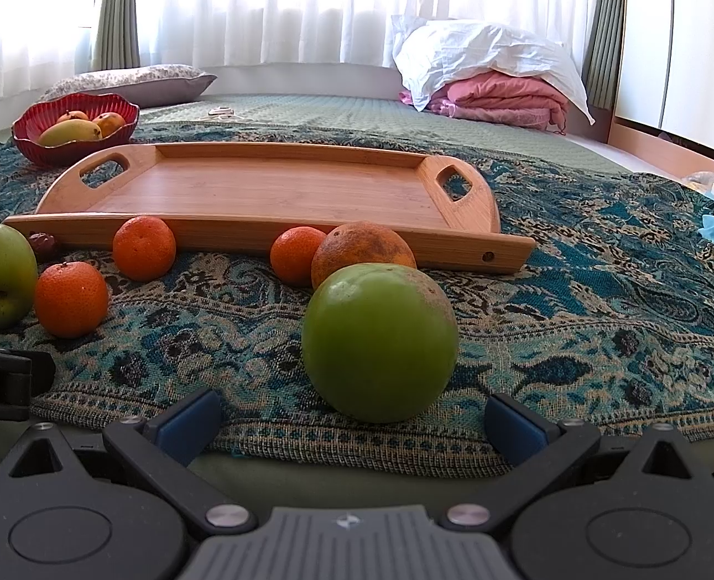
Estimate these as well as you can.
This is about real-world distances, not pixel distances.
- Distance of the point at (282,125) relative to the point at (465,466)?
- Roughly 728 millimetres
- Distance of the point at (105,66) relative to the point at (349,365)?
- Roughly 1921 millimetres
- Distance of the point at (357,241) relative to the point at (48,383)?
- Roughly 151 millimetres
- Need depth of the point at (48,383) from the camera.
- Roughly 133 millimetres
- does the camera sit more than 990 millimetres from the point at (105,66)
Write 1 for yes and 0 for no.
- 1
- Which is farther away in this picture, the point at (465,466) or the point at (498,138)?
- The point at (498,138)
